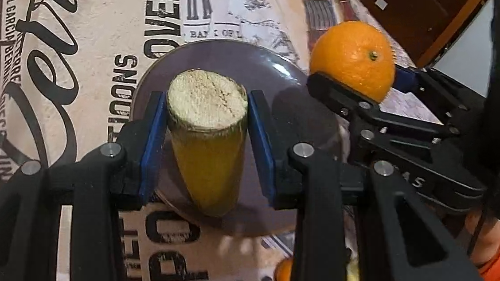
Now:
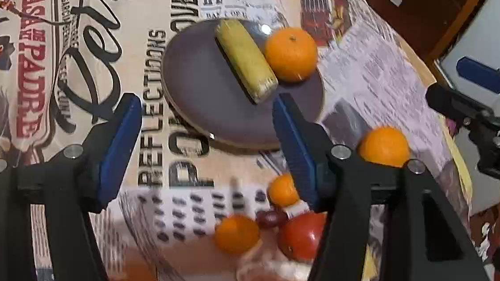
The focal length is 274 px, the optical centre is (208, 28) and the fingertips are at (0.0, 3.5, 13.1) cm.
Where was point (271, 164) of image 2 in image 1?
[279, 243]
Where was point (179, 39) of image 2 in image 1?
[157, 71]
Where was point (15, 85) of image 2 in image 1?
out of view
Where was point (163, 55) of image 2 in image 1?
[134, 95]
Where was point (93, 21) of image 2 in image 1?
[41, 43]
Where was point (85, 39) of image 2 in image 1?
[29, 70]
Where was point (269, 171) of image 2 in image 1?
[277, 252]
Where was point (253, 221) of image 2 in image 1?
out of view
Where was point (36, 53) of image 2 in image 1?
out of view
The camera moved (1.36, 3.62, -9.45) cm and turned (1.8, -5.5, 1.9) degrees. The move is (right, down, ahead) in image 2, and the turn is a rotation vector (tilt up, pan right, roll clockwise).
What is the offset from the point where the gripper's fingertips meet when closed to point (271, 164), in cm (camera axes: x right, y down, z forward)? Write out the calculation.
Match in image 1: (279, 243)
Lens distortion: too large to triangulate
Estimated depth ≈ 24.4 cm
Right of the camera ≈ 6.2 cm
Down from the camera ≈ 13.6 cm
From the fingertips = (right, down, depth) - fingertips = (6.2, 13.6, 24.4) - (0.0, 3.5, 13.1) = (6.2, 10.1, 11.3) cm
Between the fingers? no
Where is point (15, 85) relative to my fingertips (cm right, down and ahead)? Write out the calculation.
Match in image 1: out of view, so can't triangulate
Estimated depth ≈ 24.7 cm
Right of the camera ≈ -21.8 cm
Down from the camera ≈ 6.5 cm
From the fingertips = (right, down, depth) - fingertips = (-21.8, 6.5, 24.7) - (0.0, 3.5, 13.1) = (-21.8, 3.0, 11.6) cm
Between the fingers? no
